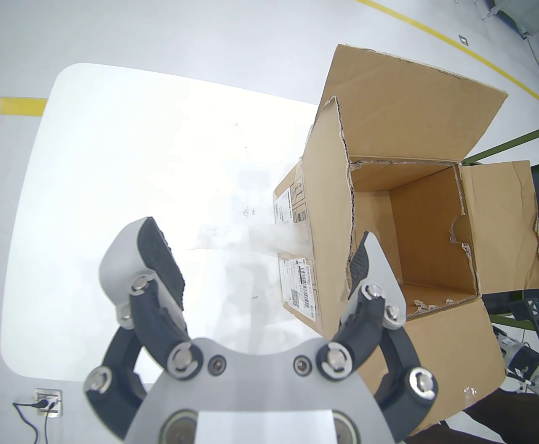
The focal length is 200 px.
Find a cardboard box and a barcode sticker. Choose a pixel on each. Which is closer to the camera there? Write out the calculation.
Cardboard box: at (396, 127), depth ≈ 25.8 cm
Barcode sticker: at (296, 281), depth ≈ 29.4 cm
Depths: 25.8 < 29.4
Closer: cardboard box
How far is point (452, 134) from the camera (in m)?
0.275
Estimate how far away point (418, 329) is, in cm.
26.0
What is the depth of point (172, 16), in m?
1.072
